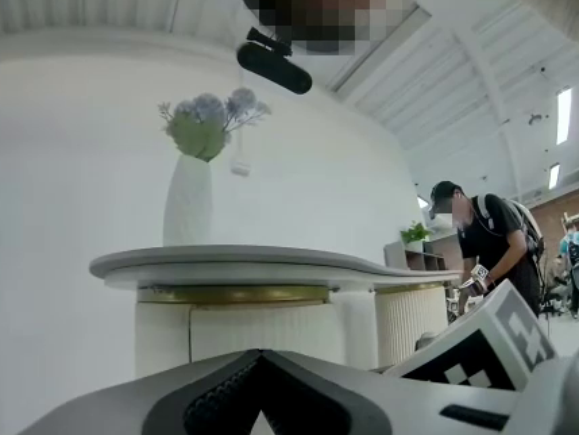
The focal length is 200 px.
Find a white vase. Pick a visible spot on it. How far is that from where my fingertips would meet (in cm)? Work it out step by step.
Where the fingertips would meet: at (274, 341), depth ≈ 11.0 cm
White vase: at (189, 195), depth ≈ 28.0 cm
Forward = object depth - fingertip depth = 28.0 - 11.0 = 17.0 cm
Right of the fingertips ≈ -11.0 cm
Down from the fingertips ≈ -12.9 cm
Straight-line distance = √(forward² + right² + down²) = √(17.0² + (-11.0)² + (-12.9)²) = 24.0 cm
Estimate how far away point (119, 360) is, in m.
0.556
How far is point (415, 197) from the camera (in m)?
1.807
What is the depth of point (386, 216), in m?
1.421
